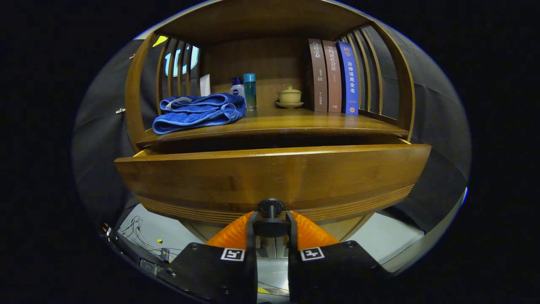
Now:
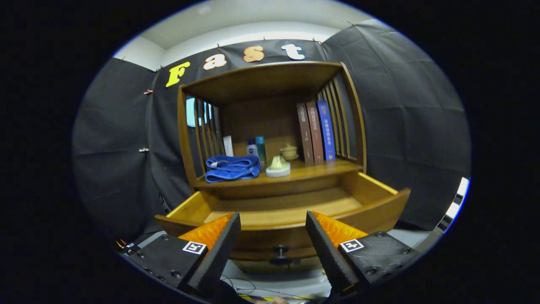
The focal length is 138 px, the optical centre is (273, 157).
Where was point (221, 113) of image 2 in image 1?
[202, 55]
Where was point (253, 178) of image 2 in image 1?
[227, 124]
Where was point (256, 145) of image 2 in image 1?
[244, 85]
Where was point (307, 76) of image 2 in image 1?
[328, 13]
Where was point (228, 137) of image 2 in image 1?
[206, 77]
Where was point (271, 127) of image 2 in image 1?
[268, 66]
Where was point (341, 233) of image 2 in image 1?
on the gripper
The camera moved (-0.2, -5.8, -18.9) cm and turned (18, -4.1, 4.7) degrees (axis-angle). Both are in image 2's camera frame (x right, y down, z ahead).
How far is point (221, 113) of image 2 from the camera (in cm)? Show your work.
In image 1: (202, 55)
Lens distortion: too large to triangulate
Depth ≈ 68.3 cm
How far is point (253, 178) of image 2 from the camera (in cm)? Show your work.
In image 1: (227, 124)
Lens distortion: too large to triangulate
Depth ≈ 41.6 cm
